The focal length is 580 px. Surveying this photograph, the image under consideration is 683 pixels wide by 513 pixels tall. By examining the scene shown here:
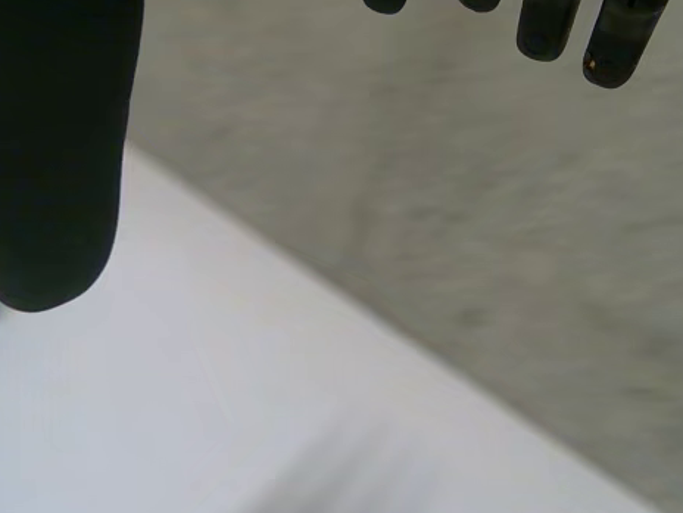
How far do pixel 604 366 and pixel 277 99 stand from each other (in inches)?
20.41

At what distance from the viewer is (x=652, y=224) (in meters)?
0.602

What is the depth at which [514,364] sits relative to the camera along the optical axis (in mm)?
690

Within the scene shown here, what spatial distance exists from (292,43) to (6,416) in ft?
1.718

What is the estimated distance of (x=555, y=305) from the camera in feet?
2.160

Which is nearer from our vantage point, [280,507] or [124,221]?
[280,507]

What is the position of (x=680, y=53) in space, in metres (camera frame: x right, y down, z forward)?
(0.347, -0.206, 0.562)

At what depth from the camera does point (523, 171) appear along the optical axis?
2.127 feet

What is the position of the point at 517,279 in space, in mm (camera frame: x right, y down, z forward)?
(205, 26, 671)

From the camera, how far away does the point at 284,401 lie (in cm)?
59.4

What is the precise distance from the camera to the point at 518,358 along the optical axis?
0.686 metres

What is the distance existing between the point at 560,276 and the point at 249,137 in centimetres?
44.1

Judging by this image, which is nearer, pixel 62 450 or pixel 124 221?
pixel 62 450

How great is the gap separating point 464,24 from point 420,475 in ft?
1.604

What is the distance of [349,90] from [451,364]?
1.197 ft

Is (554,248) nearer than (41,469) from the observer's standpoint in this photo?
No

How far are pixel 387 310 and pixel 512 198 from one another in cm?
21.3

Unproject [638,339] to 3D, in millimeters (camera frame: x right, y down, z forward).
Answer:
(325, 91, 627)

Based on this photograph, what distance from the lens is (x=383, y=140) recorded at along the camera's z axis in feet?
2.339

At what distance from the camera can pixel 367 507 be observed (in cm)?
53.0

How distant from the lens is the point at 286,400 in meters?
0.594
